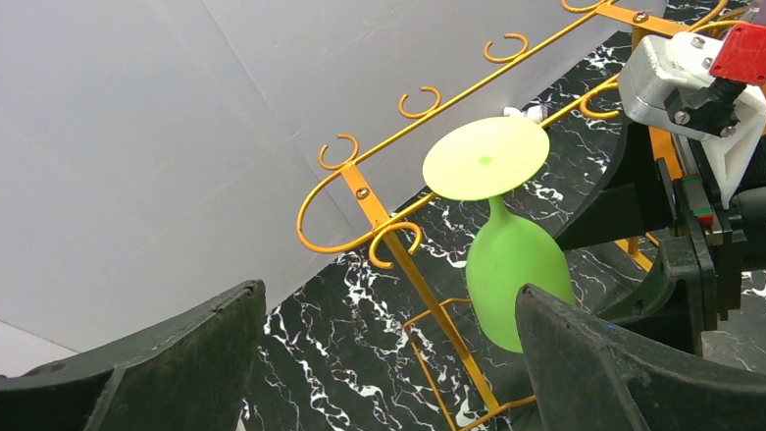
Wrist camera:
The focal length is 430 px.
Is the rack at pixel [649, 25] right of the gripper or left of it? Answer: Right
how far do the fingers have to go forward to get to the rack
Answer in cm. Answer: Roughly 21.3 centimetres
